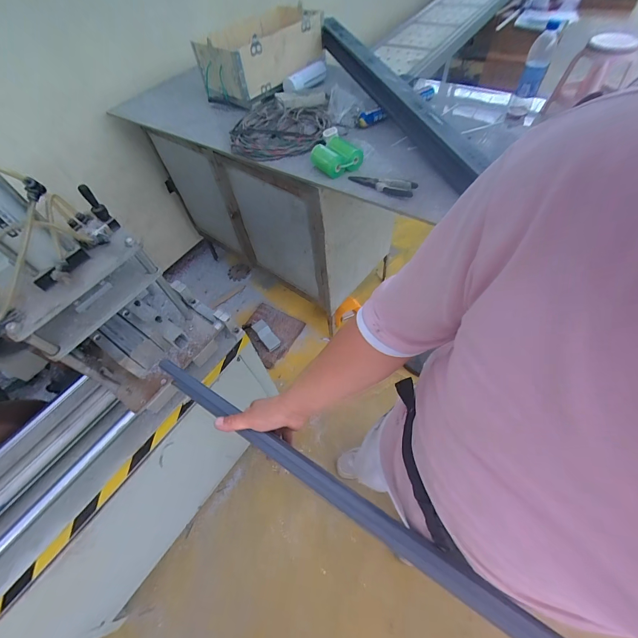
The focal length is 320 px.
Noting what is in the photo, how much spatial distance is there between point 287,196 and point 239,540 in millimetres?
1286

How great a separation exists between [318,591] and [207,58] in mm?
1907

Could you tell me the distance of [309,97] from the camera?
3.750ft

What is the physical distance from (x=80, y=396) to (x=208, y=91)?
1.115m

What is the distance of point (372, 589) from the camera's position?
1.122 meters

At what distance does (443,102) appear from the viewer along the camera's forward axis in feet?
3.521

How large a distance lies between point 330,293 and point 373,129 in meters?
0.658

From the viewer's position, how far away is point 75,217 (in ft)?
1.985

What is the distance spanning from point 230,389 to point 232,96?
1133 millimetres

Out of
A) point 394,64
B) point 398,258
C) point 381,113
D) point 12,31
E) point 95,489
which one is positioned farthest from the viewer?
point 398,258

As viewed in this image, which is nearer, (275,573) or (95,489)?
(95,489)

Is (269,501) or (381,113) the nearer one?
(381,113)

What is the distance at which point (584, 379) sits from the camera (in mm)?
193

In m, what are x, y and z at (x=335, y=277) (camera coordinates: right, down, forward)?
(0.074, -0.182, 1.384)

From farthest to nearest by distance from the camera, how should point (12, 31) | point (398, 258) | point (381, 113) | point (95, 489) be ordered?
point (398, 258)
point (12, 31)
point (381, 113)
point (95, 489)

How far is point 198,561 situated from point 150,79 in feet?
6.238

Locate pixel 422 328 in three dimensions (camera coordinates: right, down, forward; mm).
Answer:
(122, 11, 373)

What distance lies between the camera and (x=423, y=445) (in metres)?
0.386

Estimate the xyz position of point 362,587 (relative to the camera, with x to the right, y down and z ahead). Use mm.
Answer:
(154, 959, 1126)

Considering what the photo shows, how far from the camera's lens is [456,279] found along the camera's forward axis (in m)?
0.282

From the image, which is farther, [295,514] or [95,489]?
[295,514]

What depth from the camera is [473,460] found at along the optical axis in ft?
0.991

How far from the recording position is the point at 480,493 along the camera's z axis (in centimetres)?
30.2
